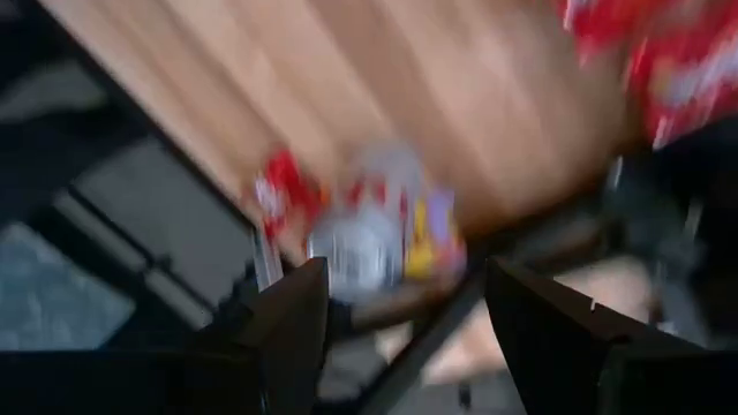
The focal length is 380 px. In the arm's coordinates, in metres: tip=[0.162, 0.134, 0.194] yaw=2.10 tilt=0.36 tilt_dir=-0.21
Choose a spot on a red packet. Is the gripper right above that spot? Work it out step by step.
Red packet: pixel (683, 76)
Going straight down, the gripper lands at: (460, 74)
Error right in the picture ≈ 0.128 m
Error up in the picture ≈ 0.017 m
Picture right, in the arm's axes = (cos(yaw), sin(yaw)) = (cos(2.10), sin(2.10)) = (-0.505, 0.863)
Picture up, in the arm's axes = (-sin(yaw), cos(yaw)) = (-0.863, -0.505)
Move = error right · picture right + error up · picture up = 0.128 · (-0.505, 0.863) + 0.017 · (-0.863, -0.505) = (-0.079, 0.102) m
Goal = tip + move = (0.162, 0.134) + (-0.079, 0.102) = (0.083, 0.236) m
Distance to move = √((-0.079)² + 0.102²) = 0.129 m
Lined up (within 0.02 m)? 0.129 ≥ 0.02, so no
